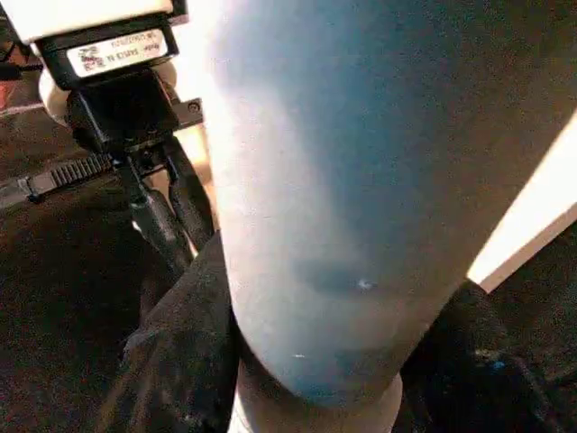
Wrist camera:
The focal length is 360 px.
[request] what is distance of the tube at (315, 199) to the camera
I need it in centimeters. Roughly is fine.
[reply] 5 centimeters
[request] what depth is pixel (156, 58) at
I need it in centimeters. Roughly is fine.
[reply] 15 centimeters
[request] Find the depth of pixel (315, 391). I need it in centimeters. Roughly is fine.
[reply] 8 centimeters
[request] How far does the camera sit from pixel (336, 137) (centimeters)? Roughly is fine.
[reply] 4 centimeters
[request] For this image, determine the depth of pixel (178, 124). I need it in centimeters. Roughly is fine.
[reply] 19 centimeters
